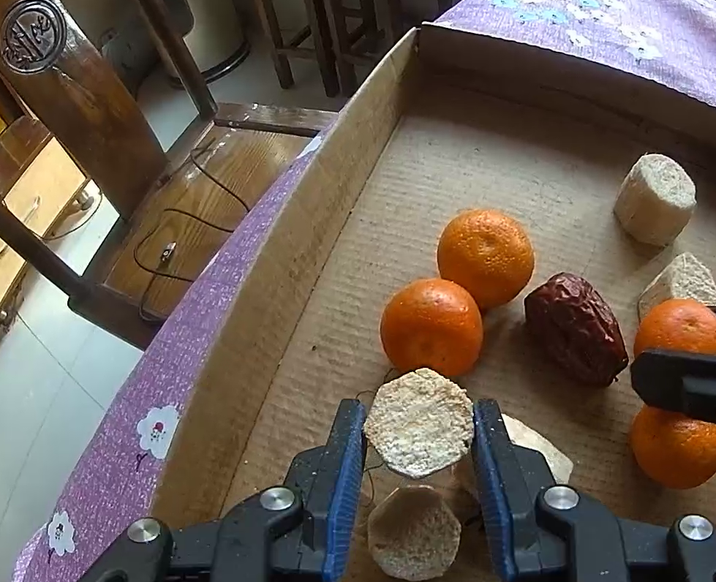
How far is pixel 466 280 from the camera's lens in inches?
5.89

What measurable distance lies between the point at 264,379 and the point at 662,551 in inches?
5.48

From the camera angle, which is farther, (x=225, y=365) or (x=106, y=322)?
(x=106, y=322)

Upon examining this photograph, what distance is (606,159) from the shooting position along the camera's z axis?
19.8 centimetres

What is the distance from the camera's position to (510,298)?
15.5 cm

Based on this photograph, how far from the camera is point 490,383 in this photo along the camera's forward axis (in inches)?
6.11

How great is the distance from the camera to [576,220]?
7.24 inches

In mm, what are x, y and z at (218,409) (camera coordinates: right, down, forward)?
(-47, 39, 141)

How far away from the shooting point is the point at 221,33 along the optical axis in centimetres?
153.8

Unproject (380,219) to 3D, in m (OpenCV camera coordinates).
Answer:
(0.010, -0.031, 0.195)

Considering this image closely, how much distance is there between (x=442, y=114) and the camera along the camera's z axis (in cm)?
22.2

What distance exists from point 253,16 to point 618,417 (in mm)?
2025

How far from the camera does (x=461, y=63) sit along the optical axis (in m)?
0.215

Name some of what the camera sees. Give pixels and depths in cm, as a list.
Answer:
- beige cut chunk (417, 423): 11.2 cm

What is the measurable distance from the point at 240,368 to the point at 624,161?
0.679 ft

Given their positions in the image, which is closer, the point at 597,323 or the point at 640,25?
the point at 597,323

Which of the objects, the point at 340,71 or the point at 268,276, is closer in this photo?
the point at 268,276

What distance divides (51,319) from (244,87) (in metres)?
1.075
